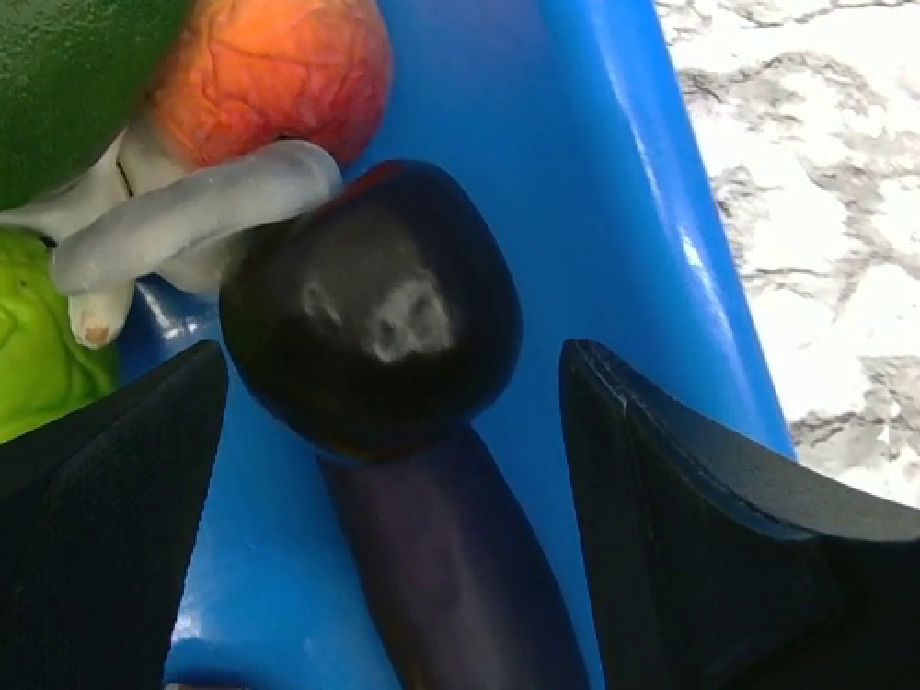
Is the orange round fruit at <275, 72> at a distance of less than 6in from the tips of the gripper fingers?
yes
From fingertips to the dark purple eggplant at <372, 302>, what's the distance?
approximately 0.4in
